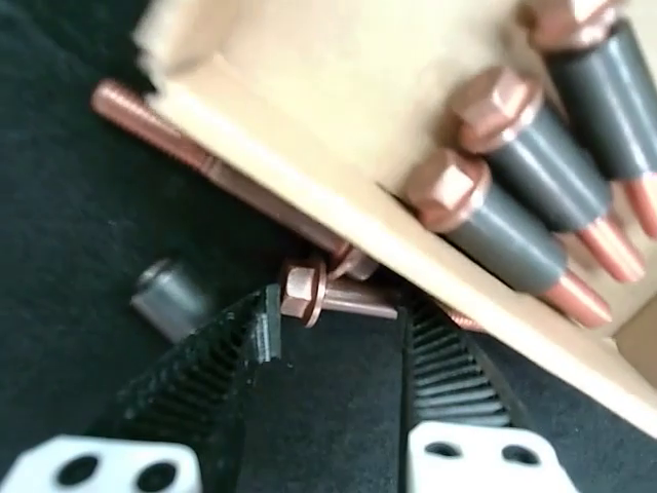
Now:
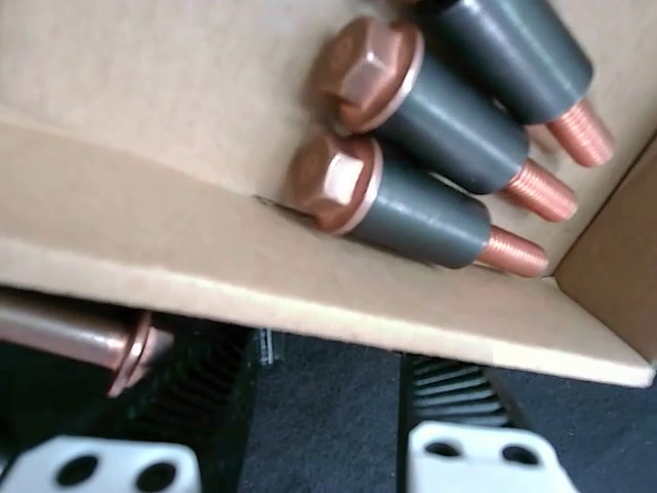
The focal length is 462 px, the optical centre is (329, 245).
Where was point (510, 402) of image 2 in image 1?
on the gripper
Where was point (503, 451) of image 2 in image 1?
on the gripper
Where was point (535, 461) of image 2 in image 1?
on the gripper
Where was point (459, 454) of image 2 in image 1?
on the gripper
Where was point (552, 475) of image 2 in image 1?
on the gripper
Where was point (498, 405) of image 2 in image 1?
on the gripper
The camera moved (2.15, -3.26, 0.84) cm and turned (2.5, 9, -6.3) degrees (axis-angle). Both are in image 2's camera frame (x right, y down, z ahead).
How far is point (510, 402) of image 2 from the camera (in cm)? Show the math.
Same point in image 1: it moves with the camera, so can't triangulate
Depth ≈ 8.3 cm
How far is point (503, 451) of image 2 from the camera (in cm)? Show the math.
Same point in image 1: it moves with the camera, so can't triangulate
Depth ≈ 7.3 cm
